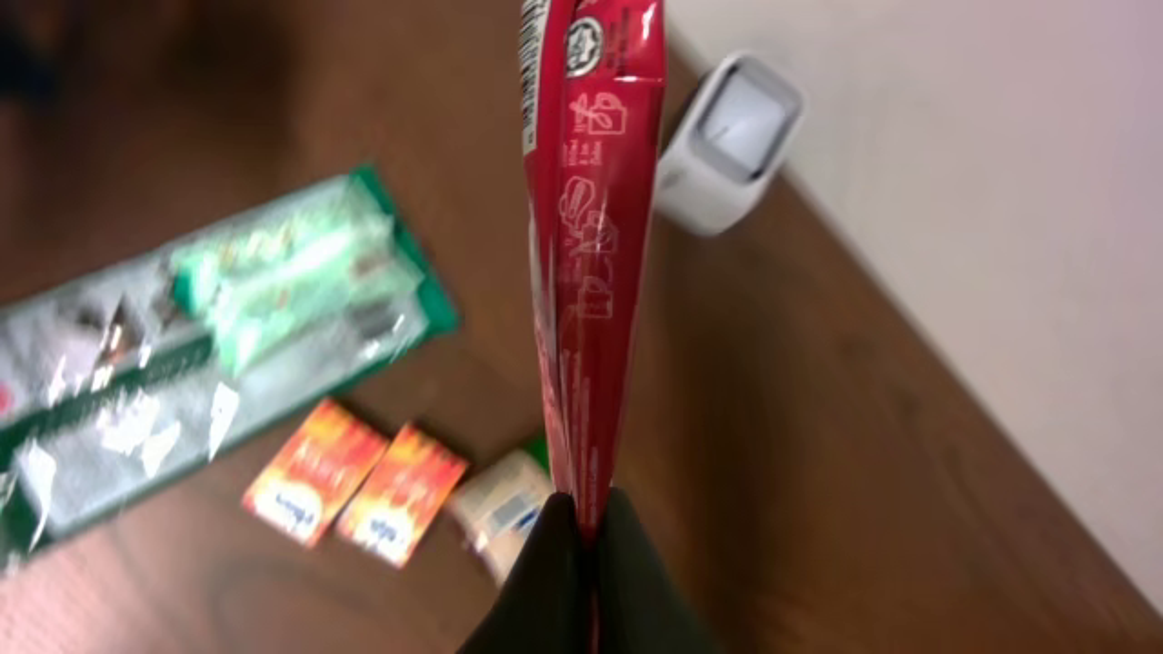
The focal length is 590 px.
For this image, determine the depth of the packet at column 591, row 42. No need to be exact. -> It's roughly 0.08 m from the lens.
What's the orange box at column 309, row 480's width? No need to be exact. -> That'd be about 0.05 m.
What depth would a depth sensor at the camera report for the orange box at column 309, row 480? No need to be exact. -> The orange box at column 309, row 480 sits about 0.36 m away.
